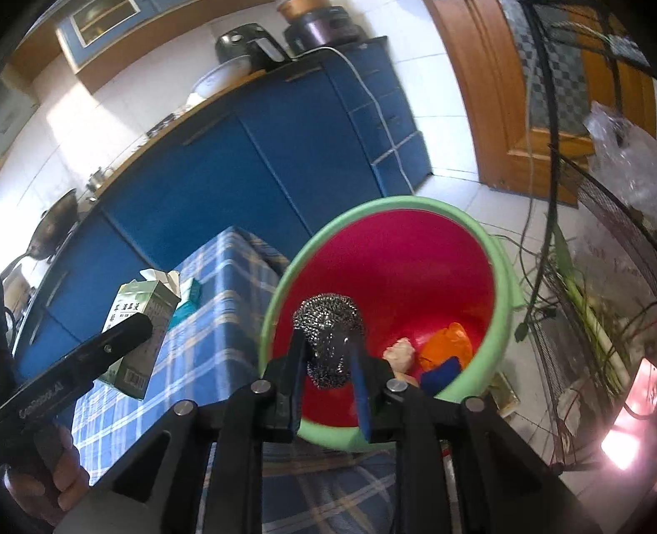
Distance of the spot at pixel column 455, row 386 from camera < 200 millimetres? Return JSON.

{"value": true}

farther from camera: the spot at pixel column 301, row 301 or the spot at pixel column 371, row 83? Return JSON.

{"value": "spot at pixel column 371, row 83"}

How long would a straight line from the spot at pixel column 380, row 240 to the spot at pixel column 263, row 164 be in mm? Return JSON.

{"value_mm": 577}

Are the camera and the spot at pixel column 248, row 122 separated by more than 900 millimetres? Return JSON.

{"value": false}

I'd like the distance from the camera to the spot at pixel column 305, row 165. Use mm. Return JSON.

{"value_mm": 821}

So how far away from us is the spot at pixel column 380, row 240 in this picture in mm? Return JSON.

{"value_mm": 306}

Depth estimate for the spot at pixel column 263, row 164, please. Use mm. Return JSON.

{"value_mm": 731}

